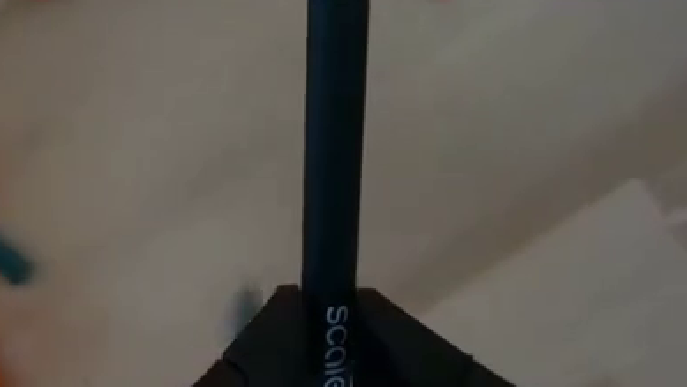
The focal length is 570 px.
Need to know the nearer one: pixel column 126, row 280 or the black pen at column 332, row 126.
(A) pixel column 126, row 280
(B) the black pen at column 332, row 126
B
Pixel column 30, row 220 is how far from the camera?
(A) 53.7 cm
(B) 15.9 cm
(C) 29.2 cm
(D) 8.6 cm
B
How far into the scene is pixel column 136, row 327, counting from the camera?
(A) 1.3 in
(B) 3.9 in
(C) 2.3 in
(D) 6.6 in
D
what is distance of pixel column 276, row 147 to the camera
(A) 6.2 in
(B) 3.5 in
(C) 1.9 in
A
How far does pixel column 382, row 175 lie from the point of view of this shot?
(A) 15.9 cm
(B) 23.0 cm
A
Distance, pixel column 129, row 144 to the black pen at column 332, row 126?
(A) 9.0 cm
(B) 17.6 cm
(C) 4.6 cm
A
